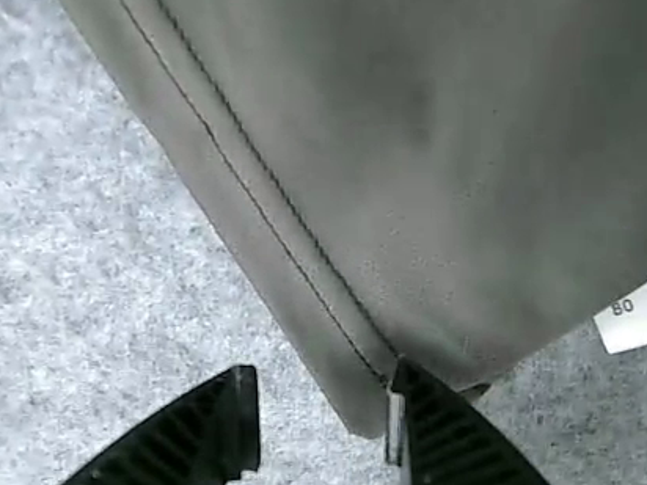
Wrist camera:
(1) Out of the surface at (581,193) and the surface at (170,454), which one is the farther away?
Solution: The surface at (581,193)
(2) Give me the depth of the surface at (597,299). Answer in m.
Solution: 0.18 m
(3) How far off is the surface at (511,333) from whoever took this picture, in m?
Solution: 0.19 m
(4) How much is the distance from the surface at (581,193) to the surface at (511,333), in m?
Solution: 0.04 m
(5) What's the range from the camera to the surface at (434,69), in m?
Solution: 0.17 m
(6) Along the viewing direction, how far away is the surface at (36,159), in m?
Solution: 0.17 m
